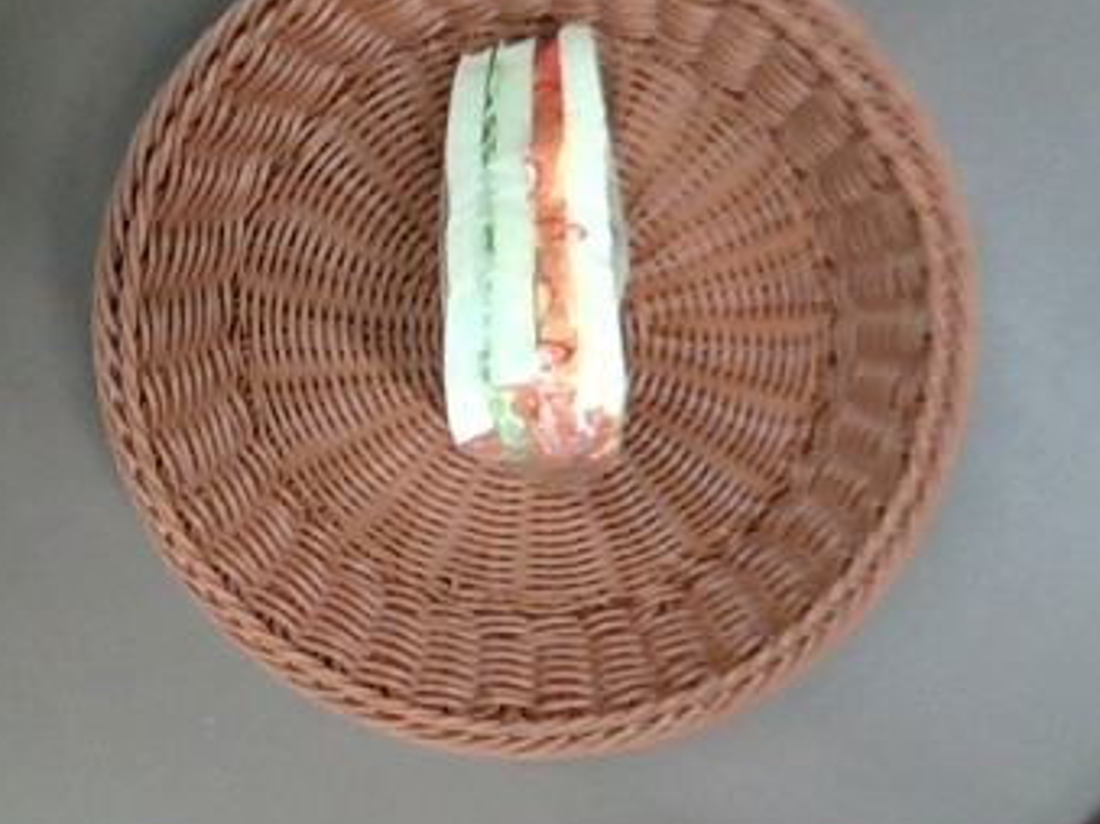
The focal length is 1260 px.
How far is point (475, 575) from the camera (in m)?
0.480
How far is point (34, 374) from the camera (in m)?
0.477
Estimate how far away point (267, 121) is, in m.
0.430
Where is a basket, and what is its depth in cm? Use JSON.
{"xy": [475, 611], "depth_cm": 48.5}
